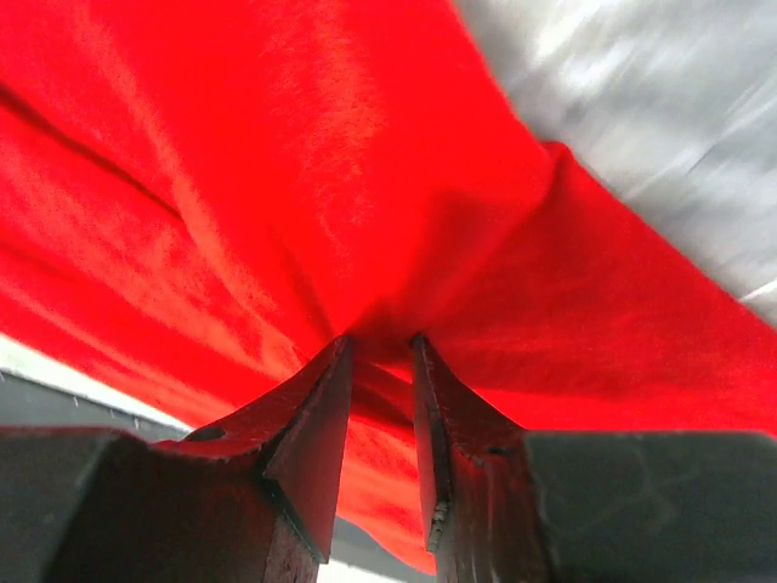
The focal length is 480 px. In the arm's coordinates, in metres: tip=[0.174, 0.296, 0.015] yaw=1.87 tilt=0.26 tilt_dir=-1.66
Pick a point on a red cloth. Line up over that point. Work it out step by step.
Red cloth: at (244, 181)
Where the gripper would land: (381, 348)
Error right in the picture ≈ -0.035 m
Error up in the picture ≈ 0.053 m
Picture right, in the arm's axes = (cos(yaw), sin(yaw)) = (cos(1.87), sin(1.87)) = (-0.295, 0.956)
Picture up, in the arm's axes = (-sin(yaw), cos(yaw)) = (-0.956, -0.295)
Move = error right × picture right + error up × picture up = -0.035 × (-0.295, 0.956) + 0.053 × (-0.956, -0.295) = (-0.040, -0.049) m
Target = tip + move = (0.174, 0.296) + (-0.040, -0.049) = (0.134, 0.247) m
Distance to move = √((-0.040)² + (-0.049)²) = 0.063 m
Lined up already (within 0.02 m)? 0.063 ≥ 0.02, so no
